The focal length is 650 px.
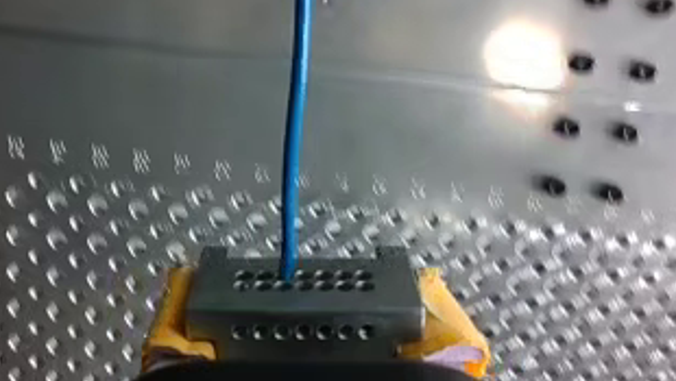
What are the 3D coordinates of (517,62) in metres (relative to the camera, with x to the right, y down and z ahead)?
(0.086, -0.062, 0.323)

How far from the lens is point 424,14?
312 mm

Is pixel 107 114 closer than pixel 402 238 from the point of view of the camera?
Yes

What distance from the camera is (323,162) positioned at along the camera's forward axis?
12.90 inches

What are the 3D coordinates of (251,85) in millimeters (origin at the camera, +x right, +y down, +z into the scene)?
(-41, -50, 314)

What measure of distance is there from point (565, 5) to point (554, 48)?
0.020 meters

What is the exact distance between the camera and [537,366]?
1.219 ft

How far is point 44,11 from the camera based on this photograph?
29.6cm

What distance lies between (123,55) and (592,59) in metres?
0.222

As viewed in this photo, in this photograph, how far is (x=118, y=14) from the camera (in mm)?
299

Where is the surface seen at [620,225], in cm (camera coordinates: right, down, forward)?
(14.5, 1.8, 35.1)

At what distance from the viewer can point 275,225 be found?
13.17 inches

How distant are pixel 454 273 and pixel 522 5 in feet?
0.450

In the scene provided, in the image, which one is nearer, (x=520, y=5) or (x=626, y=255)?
(x=520, y=5)

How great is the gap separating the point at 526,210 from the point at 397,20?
118mm

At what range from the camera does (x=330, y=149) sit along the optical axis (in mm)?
326

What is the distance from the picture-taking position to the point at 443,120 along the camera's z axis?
0.327 metres

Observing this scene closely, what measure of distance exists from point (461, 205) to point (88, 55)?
0.197 metres

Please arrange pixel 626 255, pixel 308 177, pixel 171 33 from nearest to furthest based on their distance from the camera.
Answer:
pixel 171 33 → pixel 308 177 → pixel 626 255

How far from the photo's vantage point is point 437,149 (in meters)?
0.331

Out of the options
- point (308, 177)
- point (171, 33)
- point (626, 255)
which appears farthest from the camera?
point (626, 255)

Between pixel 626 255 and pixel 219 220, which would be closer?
pixel 219 220

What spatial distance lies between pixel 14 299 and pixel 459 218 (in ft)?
0.770
